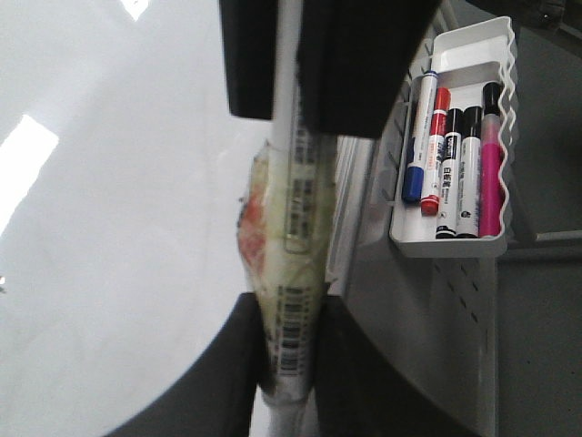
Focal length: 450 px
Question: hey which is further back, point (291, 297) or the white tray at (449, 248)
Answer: the white tray at (449, 248)

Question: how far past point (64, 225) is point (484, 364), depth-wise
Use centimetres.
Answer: around 37.4 cm

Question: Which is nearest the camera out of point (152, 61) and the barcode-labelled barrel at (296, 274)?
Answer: the barcode-labelled barrel at (296, 274)

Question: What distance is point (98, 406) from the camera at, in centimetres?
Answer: around 14.9 cm

